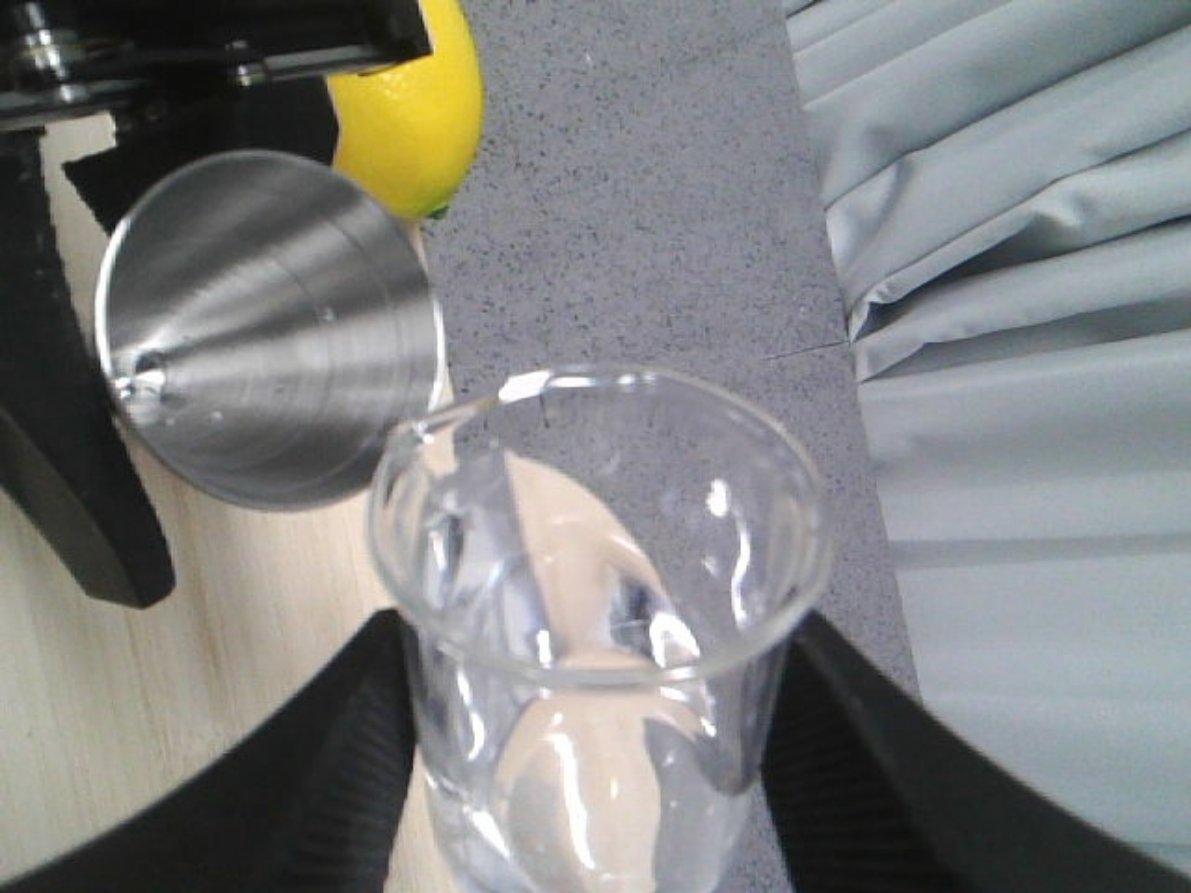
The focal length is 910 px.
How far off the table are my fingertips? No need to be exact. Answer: The tips are 168 millimetres up.
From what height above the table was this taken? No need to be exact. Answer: It's 248 millimetres up.
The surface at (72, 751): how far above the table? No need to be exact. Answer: Its height is 0 millimetres.
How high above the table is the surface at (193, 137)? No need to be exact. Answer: It's 122 millimetres up.
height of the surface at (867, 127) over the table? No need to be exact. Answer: Its height is 46 millimetres.
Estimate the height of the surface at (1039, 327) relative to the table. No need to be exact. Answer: Its height is 115 millimetres.
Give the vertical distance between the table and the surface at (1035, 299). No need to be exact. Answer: Its height is 118 millimetres.
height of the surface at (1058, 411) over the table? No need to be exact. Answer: It's 114 millimetres up.
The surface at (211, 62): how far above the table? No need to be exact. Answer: It's 131 millimetres up.
